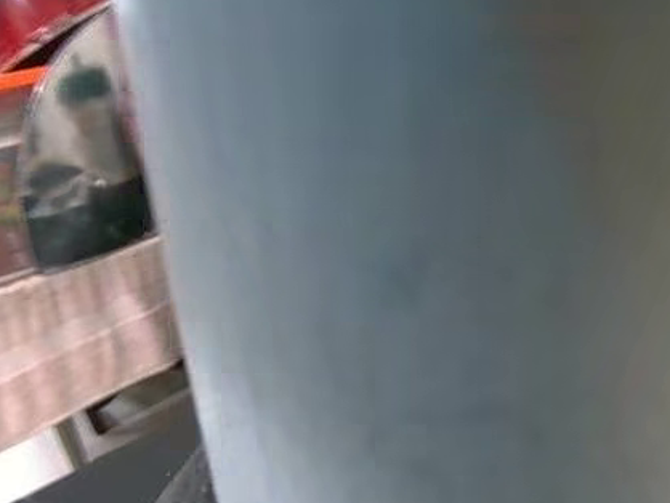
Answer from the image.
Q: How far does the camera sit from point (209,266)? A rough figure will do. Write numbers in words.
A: Two inches
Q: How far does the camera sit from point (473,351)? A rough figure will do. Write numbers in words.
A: Two inches
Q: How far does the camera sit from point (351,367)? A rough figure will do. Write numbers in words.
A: Two inches
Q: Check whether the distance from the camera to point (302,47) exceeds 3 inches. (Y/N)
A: N
